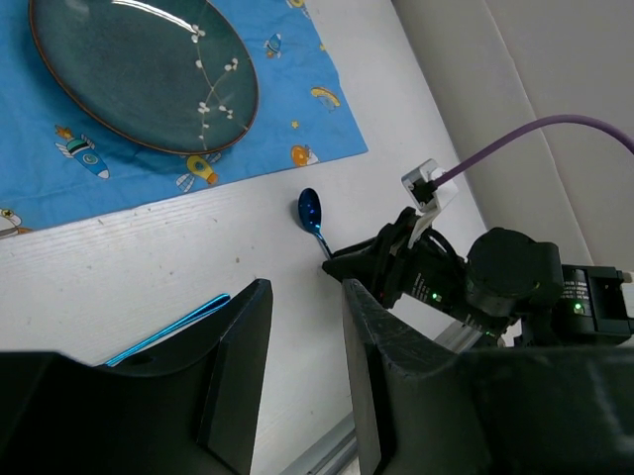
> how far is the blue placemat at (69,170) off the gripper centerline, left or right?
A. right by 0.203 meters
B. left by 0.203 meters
B. left by 0.203 meters
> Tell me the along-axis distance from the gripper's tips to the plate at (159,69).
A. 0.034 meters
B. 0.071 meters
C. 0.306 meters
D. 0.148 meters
C. 0.306 meters
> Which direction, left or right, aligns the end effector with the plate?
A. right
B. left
B. left
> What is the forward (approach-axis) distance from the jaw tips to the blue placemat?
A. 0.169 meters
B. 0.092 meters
A. 0.169 meters
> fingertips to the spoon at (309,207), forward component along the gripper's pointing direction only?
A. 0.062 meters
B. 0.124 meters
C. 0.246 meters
C. 0.246 meters
